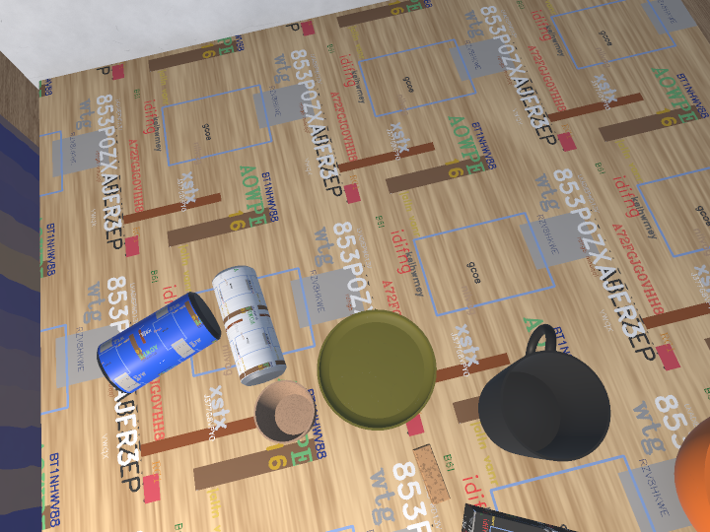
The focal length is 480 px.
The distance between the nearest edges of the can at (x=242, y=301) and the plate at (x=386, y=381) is 0.03 m.
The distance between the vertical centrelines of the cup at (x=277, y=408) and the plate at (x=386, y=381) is 0.11 m.
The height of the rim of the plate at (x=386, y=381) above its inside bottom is 0.01 m.
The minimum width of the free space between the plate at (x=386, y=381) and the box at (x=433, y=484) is 0.03 m.
